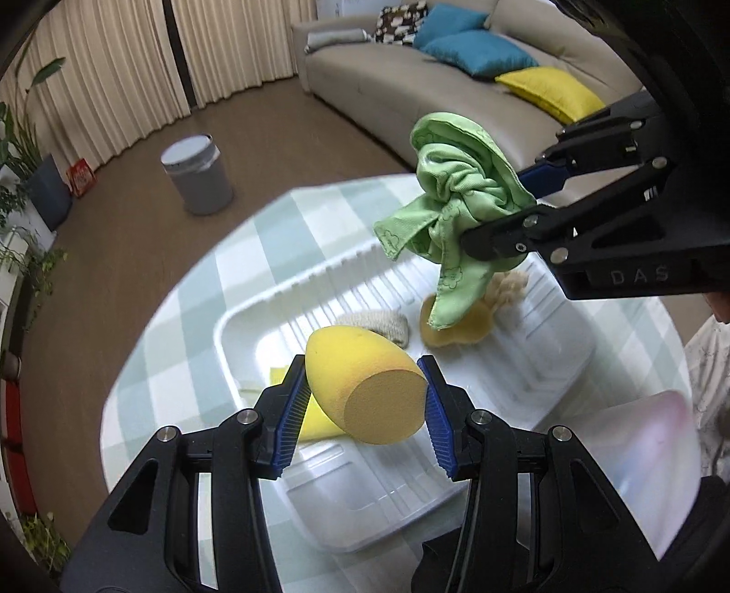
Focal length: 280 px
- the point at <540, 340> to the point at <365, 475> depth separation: 2 inches
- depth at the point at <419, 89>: 29 inches
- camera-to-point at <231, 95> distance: 72 inches
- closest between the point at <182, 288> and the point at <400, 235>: the point at <400, 235>
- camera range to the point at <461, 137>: 5 inches
